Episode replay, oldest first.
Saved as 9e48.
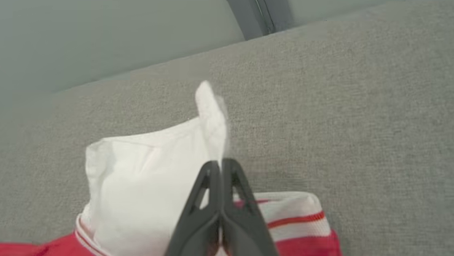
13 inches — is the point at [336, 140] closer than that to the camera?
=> Yep
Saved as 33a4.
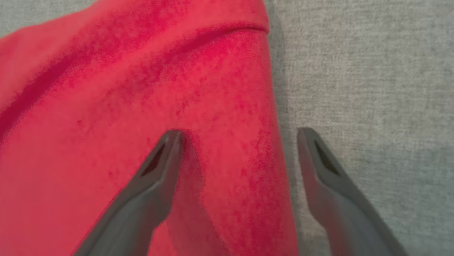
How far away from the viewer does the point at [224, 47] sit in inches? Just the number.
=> 4.2
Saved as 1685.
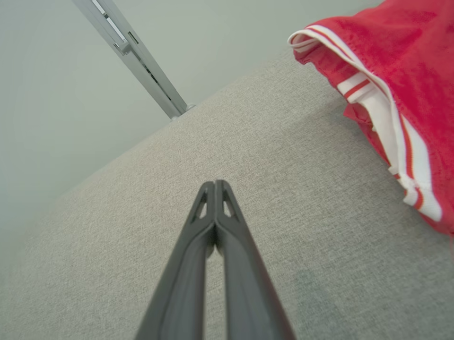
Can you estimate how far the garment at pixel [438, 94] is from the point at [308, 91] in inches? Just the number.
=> 5.7
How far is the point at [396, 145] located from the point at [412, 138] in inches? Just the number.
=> 0.4
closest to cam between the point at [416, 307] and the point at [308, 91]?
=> point at [416, 307]
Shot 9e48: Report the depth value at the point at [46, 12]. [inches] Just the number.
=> 24.9
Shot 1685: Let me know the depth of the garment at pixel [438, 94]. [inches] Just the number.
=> 5.6
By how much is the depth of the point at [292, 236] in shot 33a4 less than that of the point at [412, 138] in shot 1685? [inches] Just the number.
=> 0.9
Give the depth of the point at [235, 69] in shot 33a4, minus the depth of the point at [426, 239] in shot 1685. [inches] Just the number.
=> -1.4
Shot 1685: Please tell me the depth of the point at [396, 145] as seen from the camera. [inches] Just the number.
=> 5.8
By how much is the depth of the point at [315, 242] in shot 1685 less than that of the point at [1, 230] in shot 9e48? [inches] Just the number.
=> 4.4
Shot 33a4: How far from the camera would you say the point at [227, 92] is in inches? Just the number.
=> 4.3
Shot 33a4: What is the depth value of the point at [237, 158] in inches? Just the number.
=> 4.4
